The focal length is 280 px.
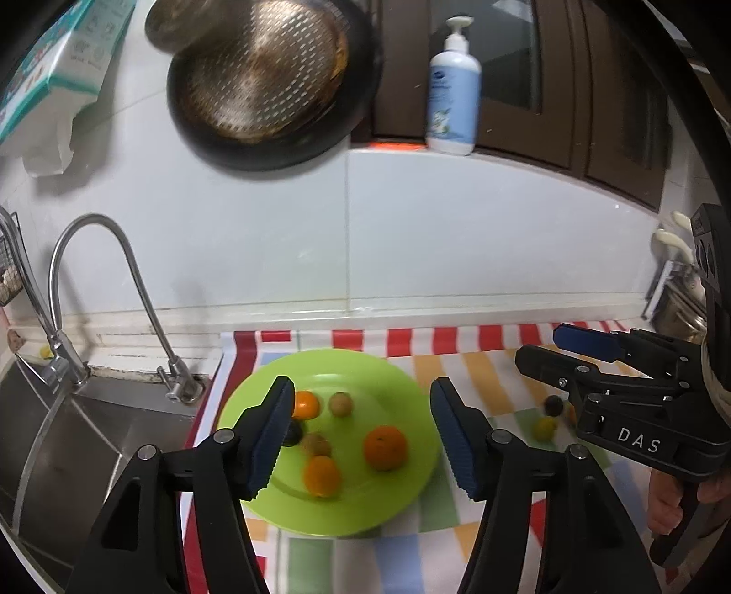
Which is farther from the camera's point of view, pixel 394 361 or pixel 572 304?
pixel 572 304

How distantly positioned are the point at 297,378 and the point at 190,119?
30.2cm

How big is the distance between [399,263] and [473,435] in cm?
27.7

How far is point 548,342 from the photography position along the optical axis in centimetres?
37.3

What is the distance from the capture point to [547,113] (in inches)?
10.88

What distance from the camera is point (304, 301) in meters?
0.35

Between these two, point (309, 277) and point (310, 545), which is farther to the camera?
point (309, 277)

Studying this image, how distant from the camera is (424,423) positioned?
0.25m

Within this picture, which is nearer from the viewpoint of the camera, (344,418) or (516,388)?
(344,418)

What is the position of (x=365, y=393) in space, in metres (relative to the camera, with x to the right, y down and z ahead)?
(0.003, 0.091, 0.300)

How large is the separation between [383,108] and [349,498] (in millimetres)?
418

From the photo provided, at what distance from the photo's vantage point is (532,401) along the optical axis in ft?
0.94

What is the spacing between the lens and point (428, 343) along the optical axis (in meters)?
0.37

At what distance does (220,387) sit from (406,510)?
0.25 metres

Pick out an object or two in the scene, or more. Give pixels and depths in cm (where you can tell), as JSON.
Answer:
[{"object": "soap bottle", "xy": [453, 92], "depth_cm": 22.5}, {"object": "curved faucet", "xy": [93, 219]}, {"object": "dark fruit", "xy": [554, 405], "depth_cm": 25.5}, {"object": "dark pan", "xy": [270, 87], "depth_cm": 17.6}, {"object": "steel sink", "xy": [69, 434]}, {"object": "lime-green plate", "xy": [366, 375], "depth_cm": 31.2}]

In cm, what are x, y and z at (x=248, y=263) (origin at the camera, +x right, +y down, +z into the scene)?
(-13.8, -5.7, 31.6)

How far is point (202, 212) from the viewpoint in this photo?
0.895 feet

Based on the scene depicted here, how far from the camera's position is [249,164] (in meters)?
0.24
